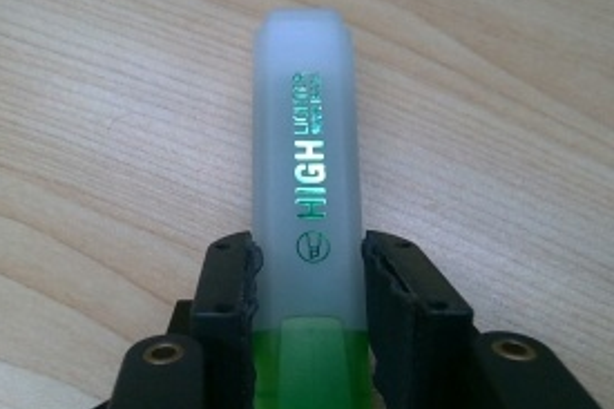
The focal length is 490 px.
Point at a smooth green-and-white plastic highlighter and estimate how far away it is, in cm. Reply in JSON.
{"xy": [311, 354], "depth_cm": 8.3}
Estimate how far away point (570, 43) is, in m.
0.143
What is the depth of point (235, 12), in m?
0.148
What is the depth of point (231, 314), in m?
0.071
